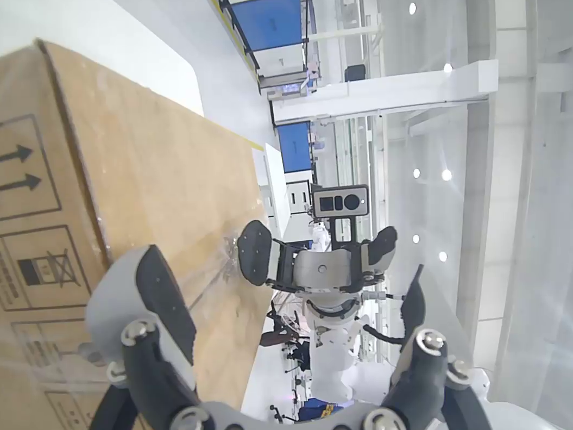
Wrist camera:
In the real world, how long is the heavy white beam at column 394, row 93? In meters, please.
Roughly 3.81 m.
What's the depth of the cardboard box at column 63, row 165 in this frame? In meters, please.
Close to 0.08 m.
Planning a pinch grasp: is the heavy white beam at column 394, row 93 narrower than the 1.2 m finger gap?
Yes.
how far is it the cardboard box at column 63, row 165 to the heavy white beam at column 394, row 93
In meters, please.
5.67 m or so.
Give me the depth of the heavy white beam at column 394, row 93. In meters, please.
That's 4.57 m.
